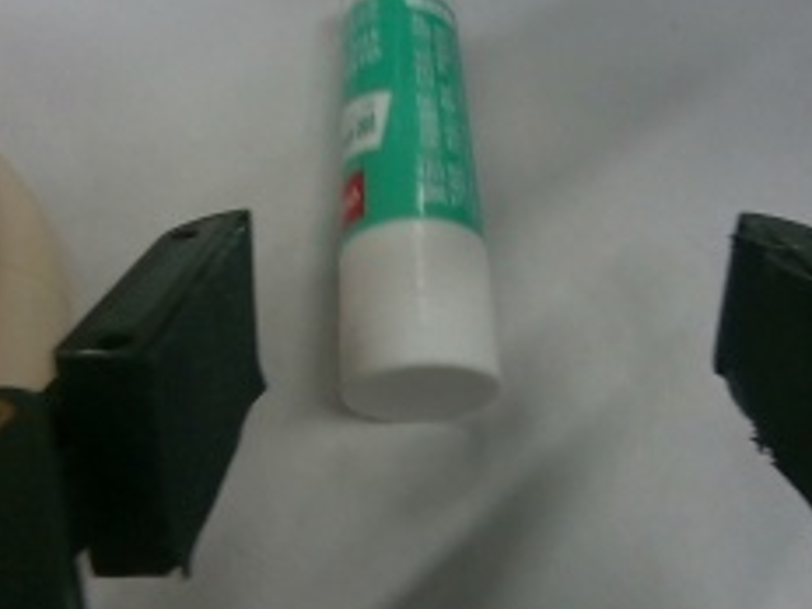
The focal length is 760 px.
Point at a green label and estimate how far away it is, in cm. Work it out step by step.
Location: (407, 134)
Opposite edges: (343, 115), (462, 110)
Span in pixels = sqrt((462 - 343)**2 + (115 - 110)**2) = 119 px
True span ~ 2.2 cm
Distance = focal length * true span / span in pixels = 760 * 2.2 / 119 = 14.1 cm
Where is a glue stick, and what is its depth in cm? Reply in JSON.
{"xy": [418, 337], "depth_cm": 11.5}
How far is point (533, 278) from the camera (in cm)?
15.1
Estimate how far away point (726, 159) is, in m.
0.172
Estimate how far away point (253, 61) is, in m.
0.174
